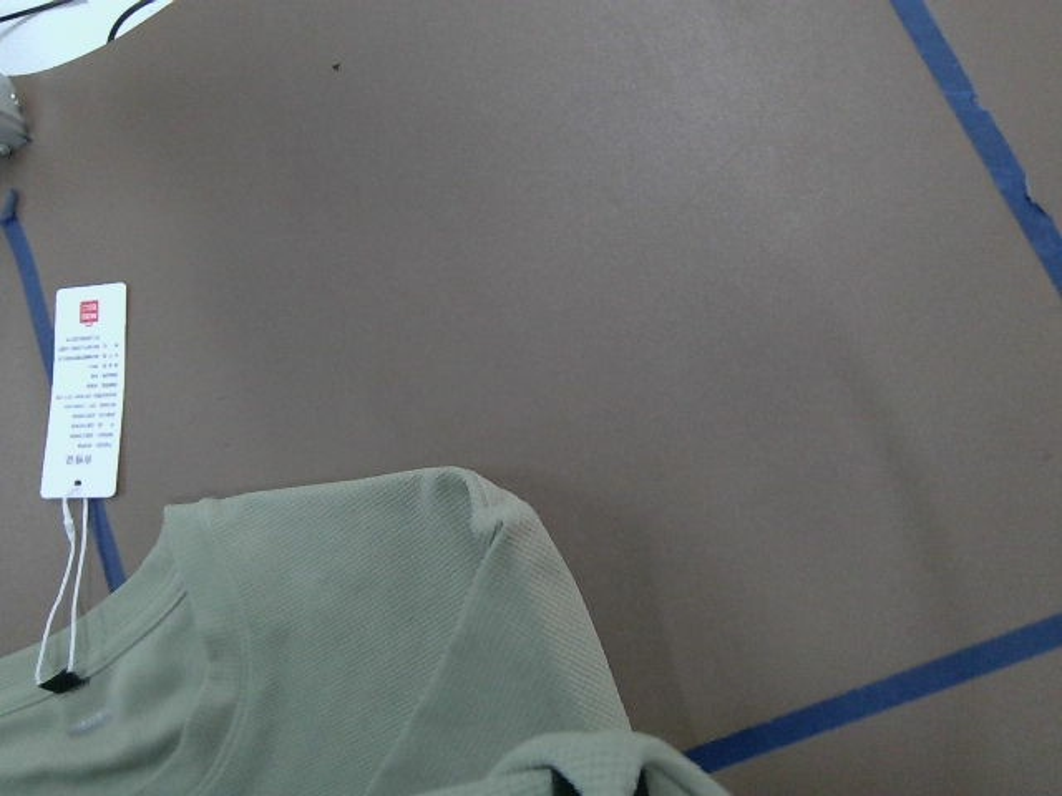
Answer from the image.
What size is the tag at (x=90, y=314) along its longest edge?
0.099 m.
